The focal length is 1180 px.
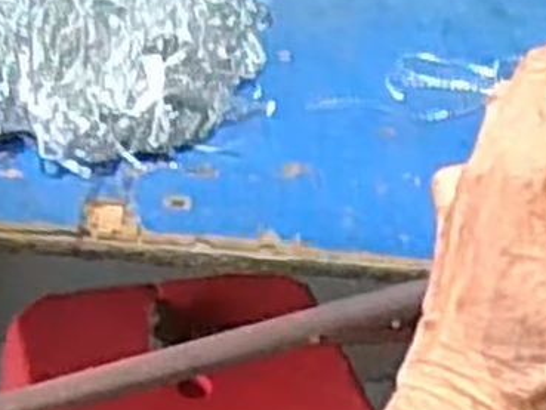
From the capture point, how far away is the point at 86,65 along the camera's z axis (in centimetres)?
82.0

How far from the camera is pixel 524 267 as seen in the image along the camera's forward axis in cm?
31.0

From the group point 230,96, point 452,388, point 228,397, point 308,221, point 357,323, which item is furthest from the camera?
point 228,397

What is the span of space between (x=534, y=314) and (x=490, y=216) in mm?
30

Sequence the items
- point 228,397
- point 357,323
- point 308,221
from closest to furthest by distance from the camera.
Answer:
point 357,323 → point 308,221 → point 228,397

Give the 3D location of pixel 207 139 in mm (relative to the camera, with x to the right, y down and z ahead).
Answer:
(-44, -44, 802)

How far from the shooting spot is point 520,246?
313 millimetres

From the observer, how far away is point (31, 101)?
75.9 centimetres

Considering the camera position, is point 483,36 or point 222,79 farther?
point 483,36

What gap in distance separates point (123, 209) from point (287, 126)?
0.516 ft

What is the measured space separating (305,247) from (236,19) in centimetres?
29.7

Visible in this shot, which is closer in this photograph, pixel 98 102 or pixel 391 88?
pixel 98 102

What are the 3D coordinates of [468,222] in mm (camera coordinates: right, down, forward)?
(52, 5, 326)

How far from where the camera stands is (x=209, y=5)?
92.7 cm

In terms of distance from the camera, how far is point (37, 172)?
0.74 meters

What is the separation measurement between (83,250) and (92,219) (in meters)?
0.02

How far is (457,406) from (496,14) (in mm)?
745

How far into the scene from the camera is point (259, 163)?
0.78 m

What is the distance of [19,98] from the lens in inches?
29.79

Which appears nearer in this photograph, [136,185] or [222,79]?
[136,185]

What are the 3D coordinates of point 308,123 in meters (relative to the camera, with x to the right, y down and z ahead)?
(0.025, -0.057, 0.829)

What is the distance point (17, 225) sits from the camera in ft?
2.25

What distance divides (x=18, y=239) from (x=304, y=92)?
26.6 centimetres
